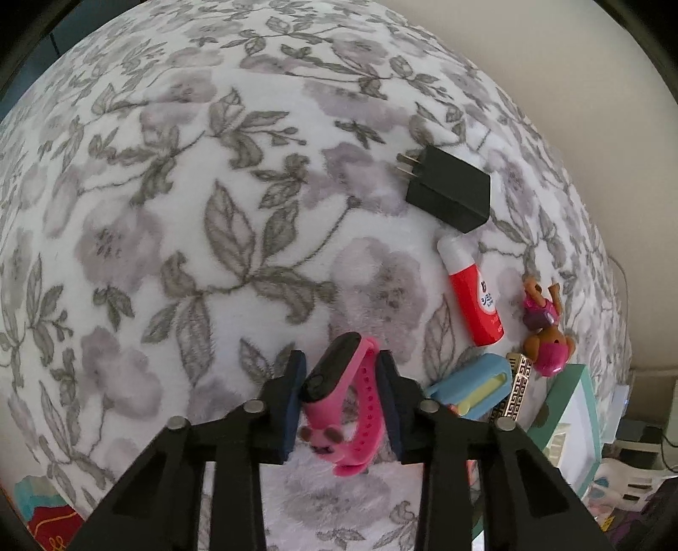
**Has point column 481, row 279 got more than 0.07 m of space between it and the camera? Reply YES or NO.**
YES.

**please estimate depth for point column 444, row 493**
0.042 m.

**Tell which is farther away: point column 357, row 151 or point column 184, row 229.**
Point column 357, row 151.

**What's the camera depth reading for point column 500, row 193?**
0.186 m.

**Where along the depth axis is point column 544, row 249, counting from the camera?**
0.197 m.

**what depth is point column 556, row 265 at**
0.200 m.

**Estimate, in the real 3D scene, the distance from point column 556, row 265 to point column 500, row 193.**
0.104 m.

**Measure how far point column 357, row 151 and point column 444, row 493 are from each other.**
0.182 m.

